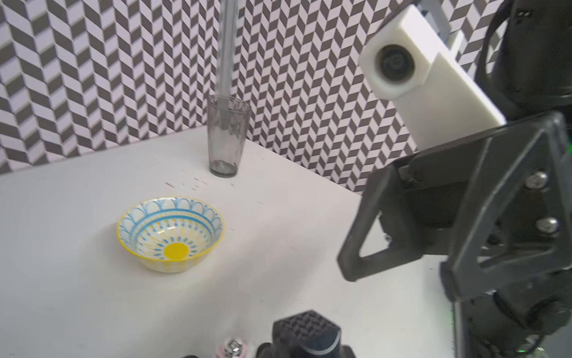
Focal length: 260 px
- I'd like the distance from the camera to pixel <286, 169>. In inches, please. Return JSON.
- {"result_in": 25.9}
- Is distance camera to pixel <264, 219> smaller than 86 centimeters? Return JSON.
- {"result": true}
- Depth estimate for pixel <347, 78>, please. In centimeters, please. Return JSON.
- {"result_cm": 63.8}
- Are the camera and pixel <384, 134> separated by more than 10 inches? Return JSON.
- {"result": true}
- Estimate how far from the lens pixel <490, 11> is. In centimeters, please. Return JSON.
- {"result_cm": 48.5}
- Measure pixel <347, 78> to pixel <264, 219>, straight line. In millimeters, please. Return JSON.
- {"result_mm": 384}
